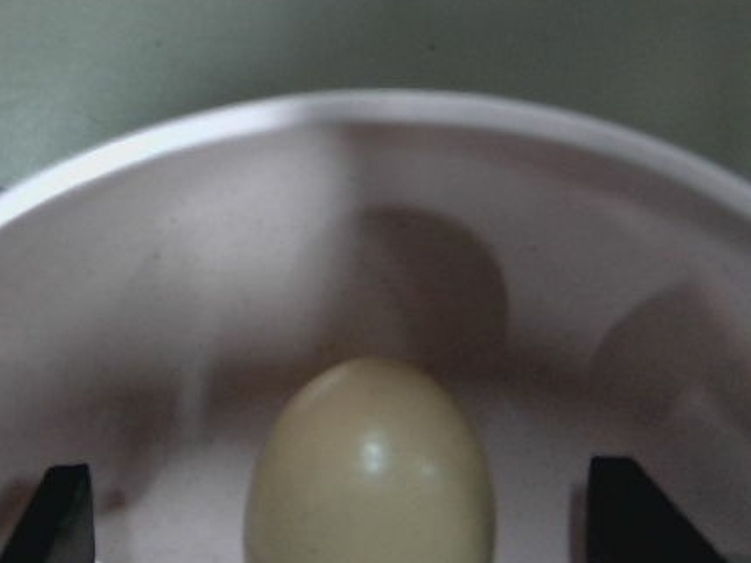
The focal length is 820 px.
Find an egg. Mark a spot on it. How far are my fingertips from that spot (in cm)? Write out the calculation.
Where the fingertips would meet: at (333, 484), depth: about 16.0 cm
Egg: at (368, 504), depth: about 12.9 cm
Forward = object depth - fingertip depth = 12.9 - 16.0 = -3.1 cm
Right of the fingertips: about 0.3 cm
Down from the fingertips: about -0.8 cm
Total distance = sqrt(forward^2 + right^2 + down^2) = sqrt((-3.1)^2 + 0.3^2 + (-0.8)^2) = 3.2 cm
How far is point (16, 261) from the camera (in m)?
0.12
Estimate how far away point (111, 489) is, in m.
0.16
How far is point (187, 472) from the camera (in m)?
0.16
